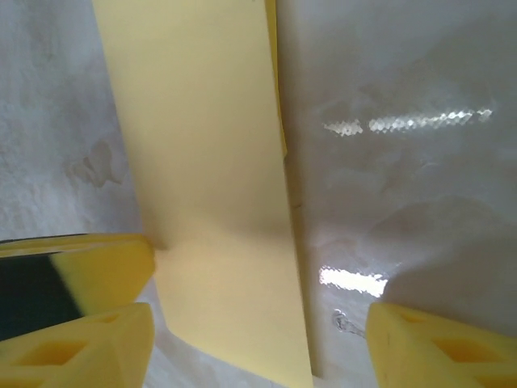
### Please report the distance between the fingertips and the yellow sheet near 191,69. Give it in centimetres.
9.3 centimetres.

